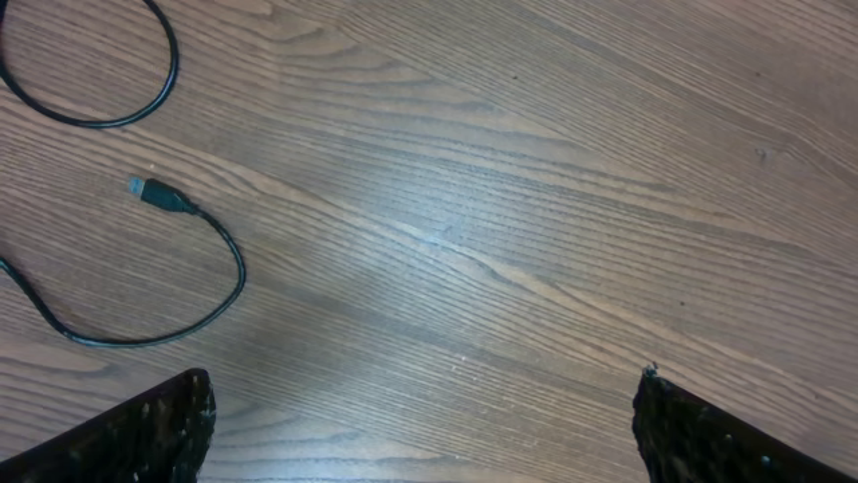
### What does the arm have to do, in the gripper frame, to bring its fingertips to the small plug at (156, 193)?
7.4 in left, then 1.1 in down, then 8.3 in forward

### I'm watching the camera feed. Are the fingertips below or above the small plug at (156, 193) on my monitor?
Below

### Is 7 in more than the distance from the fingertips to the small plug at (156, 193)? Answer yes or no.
No

